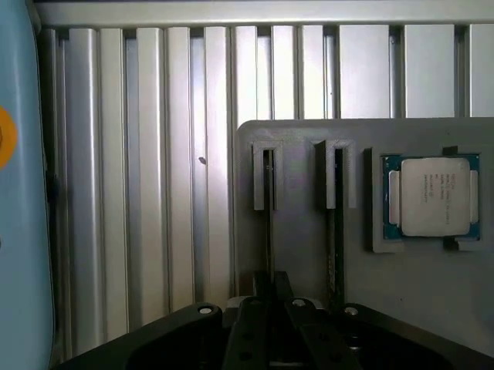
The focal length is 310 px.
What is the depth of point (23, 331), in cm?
14.2
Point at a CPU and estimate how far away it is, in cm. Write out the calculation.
Pixel: (432, 197)
Endpoints: (384, 196), (478, 196)
Apparent size = 478 − 384 = 94 px
True size ≈ 5.2 cm
Distance = focal length × true size ÷ apparent size = 310 × 5.2 ÷ 94 = 17.1 cm
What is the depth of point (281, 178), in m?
0.153
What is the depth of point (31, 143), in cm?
14.3
